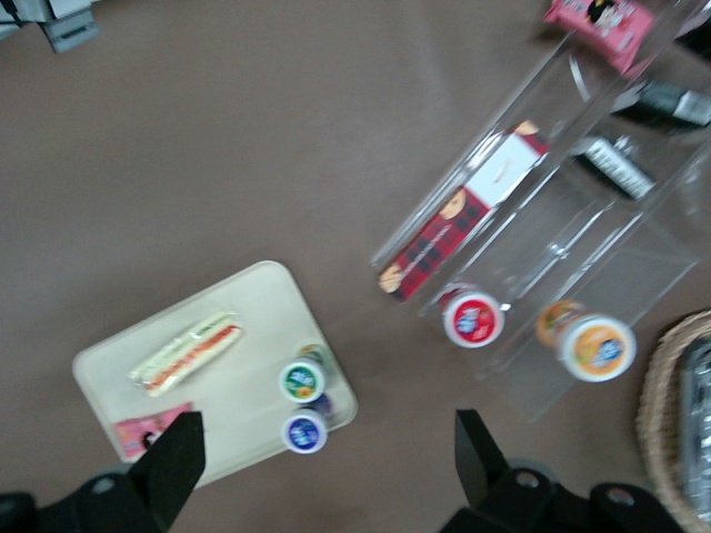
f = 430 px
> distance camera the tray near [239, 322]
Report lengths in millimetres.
approx. 623 mm
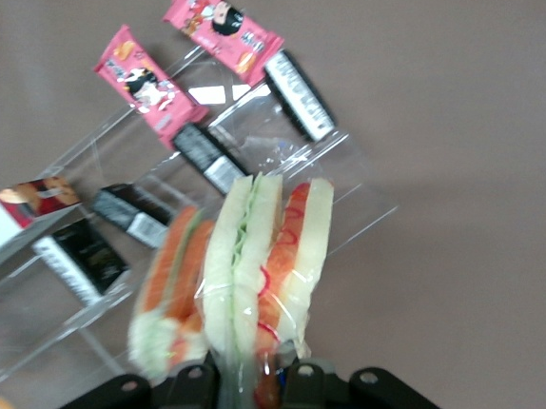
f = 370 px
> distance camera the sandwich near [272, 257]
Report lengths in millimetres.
approx. 154 mm
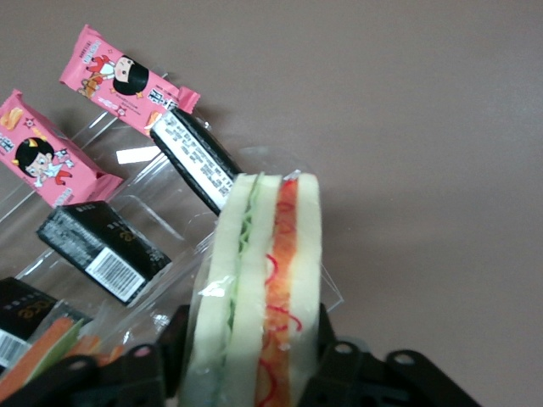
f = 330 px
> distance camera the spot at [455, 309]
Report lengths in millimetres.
approx. 347 mm
